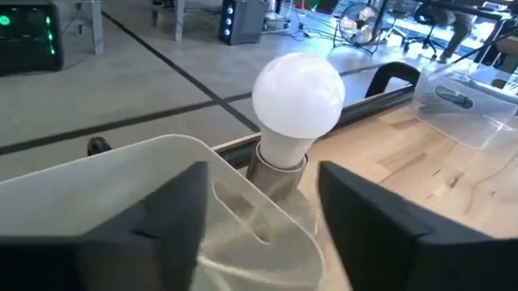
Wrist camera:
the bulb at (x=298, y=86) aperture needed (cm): 6.4
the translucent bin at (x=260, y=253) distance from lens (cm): 19.1
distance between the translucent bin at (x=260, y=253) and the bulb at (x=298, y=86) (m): 0.106
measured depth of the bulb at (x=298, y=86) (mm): 182
